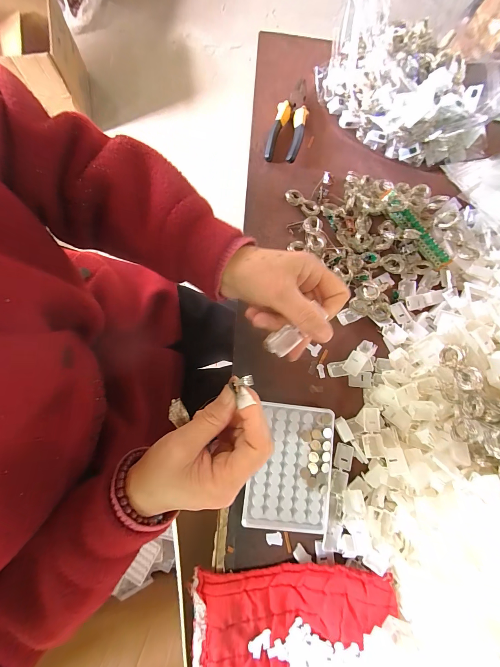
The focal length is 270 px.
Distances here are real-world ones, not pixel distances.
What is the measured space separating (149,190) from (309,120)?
1.035 feet

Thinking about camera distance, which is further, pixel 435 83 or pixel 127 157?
pixel 435 83

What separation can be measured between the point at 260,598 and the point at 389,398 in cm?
25.6

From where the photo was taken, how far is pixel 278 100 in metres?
0.42

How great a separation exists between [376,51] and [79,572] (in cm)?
62.8

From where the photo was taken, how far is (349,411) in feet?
1.14

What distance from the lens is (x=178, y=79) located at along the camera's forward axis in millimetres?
1383

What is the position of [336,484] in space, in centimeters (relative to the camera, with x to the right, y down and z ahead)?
(10.0, 17.5, 31.9)

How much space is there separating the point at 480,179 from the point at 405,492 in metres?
0.46

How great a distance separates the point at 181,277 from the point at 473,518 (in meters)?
0.37

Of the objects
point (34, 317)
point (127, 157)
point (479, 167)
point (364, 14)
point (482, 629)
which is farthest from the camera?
point (479, 167)

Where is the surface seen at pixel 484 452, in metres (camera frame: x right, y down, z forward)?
(0.238, 0.120, 0.279)

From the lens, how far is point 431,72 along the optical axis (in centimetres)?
34.9

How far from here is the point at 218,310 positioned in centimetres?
47.4

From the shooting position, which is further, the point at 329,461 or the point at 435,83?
the point at 435,83

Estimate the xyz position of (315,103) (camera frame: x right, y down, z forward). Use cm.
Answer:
(9.8, -34.5, 40.7)

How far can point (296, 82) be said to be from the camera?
0.42m

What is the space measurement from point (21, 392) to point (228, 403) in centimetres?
15.0

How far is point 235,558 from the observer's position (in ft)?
0.99

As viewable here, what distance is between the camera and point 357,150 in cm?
40.9

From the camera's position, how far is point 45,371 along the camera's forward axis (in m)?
0.21

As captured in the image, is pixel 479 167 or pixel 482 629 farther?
pixel 479 167

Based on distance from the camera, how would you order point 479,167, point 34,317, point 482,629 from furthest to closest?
point 479,167
point 482,629
point 34,317
